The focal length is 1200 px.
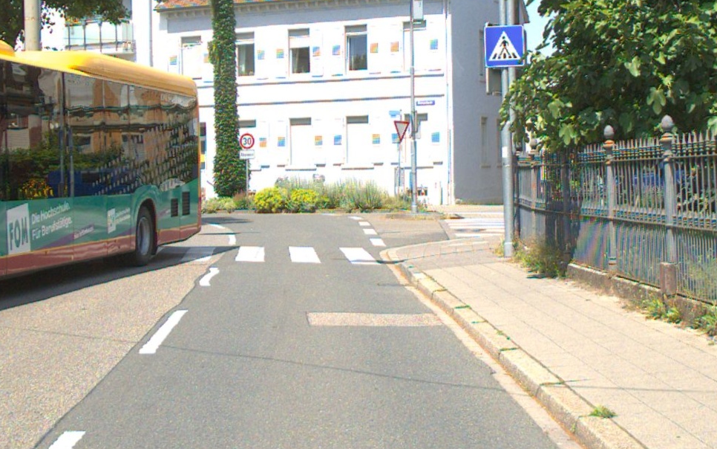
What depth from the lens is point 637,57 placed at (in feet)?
42.7

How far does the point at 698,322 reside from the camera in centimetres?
1014

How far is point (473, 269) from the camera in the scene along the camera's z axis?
1685cm

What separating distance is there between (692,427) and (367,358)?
3.73m

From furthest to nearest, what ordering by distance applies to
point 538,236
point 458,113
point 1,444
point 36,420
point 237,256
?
point 458,113
point 237,256
point 538,236
point 36,420
point 1,444

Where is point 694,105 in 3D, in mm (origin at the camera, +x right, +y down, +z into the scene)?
(3656, -1238, 13061)

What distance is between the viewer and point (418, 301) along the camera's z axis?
46.8 ft

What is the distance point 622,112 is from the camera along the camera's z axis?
14.7 metres

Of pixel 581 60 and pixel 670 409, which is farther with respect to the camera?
pixel 581 60

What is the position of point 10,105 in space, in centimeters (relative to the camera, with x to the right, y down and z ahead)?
(-443, -145, 1513)

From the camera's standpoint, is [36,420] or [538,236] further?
[538,236]

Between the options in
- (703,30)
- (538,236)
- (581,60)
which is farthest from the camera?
(538,236)

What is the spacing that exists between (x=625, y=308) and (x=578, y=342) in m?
1.86

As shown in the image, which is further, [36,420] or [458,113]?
[458,113]

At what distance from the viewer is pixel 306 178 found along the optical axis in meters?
44.5

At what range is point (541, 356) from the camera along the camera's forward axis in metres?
9.41

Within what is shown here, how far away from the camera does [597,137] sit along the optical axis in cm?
1401

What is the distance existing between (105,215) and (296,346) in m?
7.81

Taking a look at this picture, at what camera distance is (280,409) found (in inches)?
303

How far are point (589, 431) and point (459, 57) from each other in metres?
43.1

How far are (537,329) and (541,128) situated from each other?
3.90 m

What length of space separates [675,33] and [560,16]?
1376mm

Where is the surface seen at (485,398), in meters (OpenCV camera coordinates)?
(0.86, 1.12, 8.18)
